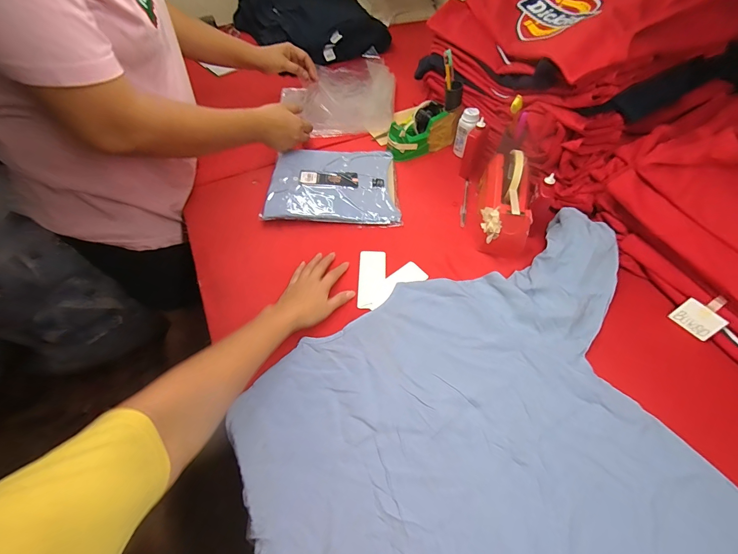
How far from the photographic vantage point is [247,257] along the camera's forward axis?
0.625 meters

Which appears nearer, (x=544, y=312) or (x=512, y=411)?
(x=512, y=411)

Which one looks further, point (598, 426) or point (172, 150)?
point (172, 150)

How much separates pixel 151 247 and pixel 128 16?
378mm

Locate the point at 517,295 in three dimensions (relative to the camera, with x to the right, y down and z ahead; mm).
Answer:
(243, 29, 550)

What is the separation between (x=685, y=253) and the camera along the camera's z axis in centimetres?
51.5

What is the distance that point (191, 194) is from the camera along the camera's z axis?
704 millimetres

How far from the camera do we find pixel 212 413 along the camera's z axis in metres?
0.340

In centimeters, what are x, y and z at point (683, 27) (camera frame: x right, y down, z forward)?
(49.5, -39.1, 52.9)

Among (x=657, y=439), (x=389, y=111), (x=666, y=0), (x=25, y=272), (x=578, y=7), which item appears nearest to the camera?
(x=657, y=439)

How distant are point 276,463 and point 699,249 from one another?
67.4 centimetres

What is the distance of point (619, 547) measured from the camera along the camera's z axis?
37.5cm

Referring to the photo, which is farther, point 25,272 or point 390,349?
point 25,272

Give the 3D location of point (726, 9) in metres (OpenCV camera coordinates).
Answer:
(0.566, -0.424, 0.533)

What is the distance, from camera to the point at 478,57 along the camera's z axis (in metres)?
0.766

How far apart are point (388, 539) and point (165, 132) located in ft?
2.169

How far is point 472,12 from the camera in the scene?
0.786 meters

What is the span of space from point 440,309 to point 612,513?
0.317 m

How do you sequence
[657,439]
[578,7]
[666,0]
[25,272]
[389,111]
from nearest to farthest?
[657,439], [666,0], [578,7], [389,111], [25,272]

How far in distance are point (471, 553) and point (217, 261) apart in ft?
1.847

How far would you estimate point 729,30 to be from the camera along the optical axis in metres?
0.548

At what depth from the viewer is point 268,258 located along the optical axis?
631 mm

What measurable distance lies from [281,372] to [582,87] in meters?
0.658
